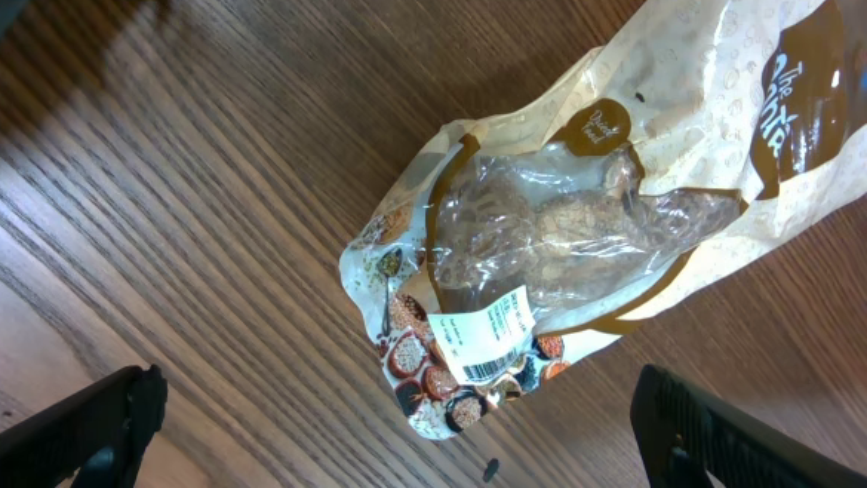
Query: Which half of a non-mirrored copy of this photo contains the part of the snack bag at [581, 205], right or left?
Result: Right
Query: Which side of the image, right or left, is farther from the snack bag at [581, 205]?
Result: Left
